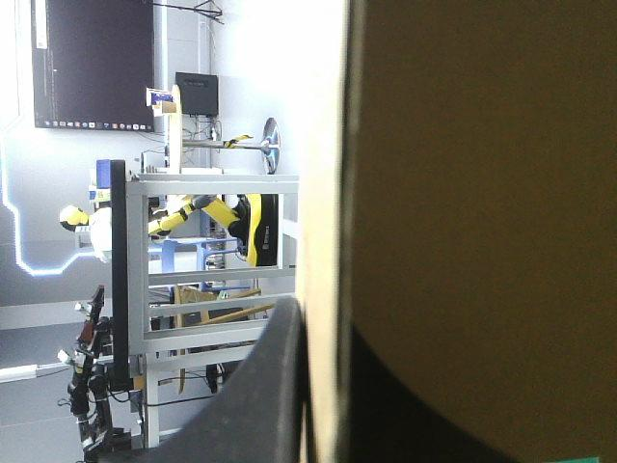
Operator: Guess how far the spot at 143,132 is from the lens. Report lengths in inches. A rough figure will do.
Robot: 194
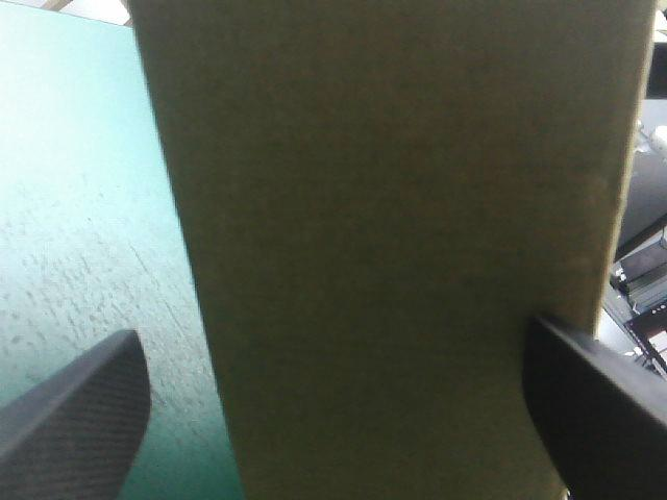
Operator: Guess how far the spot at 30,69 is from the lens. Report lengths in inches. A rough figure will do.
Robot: 18
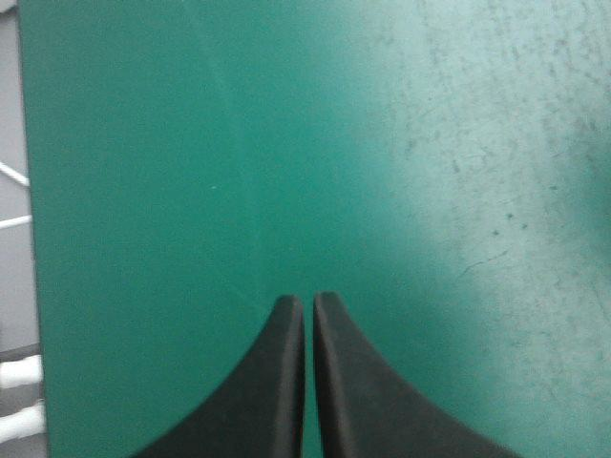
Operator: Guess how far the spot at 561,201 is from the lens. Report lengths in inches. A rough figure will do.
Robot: 11
